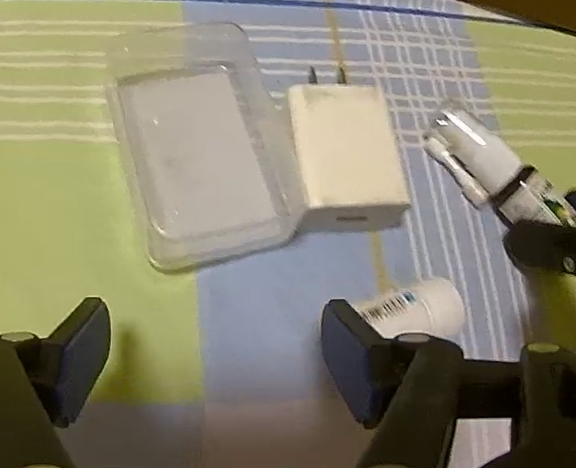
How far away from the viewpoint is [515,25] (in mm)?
294

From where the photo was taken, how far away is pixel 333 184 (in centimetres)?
21.0

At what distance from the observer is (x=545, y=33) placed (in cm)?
29.9

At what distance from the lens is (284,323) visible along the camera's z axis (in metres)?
0.213

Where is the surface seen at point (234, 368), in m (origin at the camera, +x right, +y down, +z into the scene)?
(-0.018, 0.047, 0.204)

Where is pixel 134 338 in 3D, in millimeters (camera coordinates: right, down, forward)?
(-52, 37, 199)

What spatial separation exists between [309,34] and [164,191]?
0.334 feet

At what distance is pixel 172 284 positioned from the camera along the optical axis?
0.684 feet

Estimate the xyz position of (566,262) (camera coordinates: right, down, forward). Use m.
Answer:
(0.102, 0.013, 0.201)

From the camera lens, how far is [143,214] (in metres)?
0.214

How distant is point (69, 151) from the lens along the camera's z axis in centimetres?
21.5

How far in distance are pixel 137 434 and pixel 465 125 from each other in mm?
177

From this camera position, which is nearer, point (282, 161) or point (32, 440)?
point (32, 440)

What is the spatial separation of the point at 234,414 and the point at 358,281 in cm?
6.8

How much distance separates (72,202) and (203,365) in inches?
3.00

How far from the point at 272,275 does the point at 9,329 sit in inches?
3.80

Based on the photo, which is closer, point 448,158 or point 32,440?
point 32,440

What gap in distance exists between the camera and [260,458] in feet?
0.640

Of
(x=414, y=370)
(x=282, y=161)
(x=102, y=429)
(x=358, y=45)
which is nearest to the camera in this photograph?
(x=414, y=370)

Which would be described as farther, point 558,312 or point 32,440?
point 558,312

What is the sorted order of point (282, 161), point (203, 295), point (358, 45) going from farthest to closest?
point (358, 45), point (282, 161), point (203, 295)

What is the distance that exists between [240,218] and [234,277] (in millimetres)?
23

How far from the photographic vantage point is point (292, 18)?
260mm
